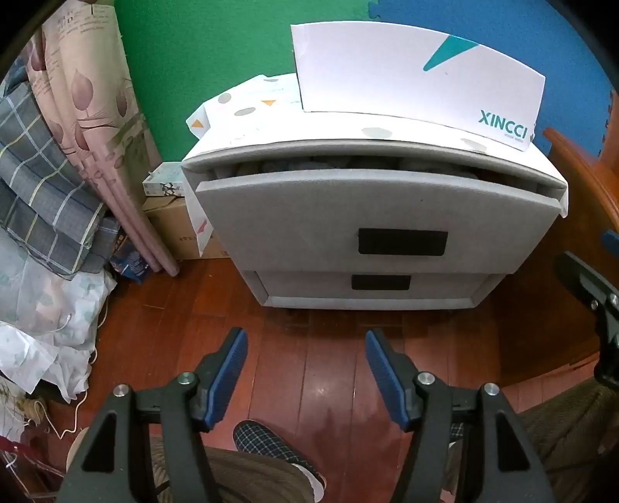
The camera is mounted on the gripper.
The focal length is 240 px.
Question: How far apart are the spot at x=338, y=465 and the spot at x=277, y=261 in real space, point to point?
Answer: About 503 mm.

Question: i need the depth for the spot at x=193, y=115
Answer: About 441 mm.

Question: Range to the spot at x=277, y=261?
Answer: About 345 mm.

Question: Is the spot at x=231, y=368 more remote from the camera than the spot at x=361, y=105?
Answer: No.

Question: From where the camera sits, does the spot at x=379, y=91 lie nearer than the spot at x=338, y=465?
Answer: Yes.

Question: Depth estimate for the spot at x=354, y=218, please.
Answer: About 265 mm.

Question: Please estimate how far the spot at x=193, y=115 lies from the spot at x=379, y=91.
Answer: About 446 mm.

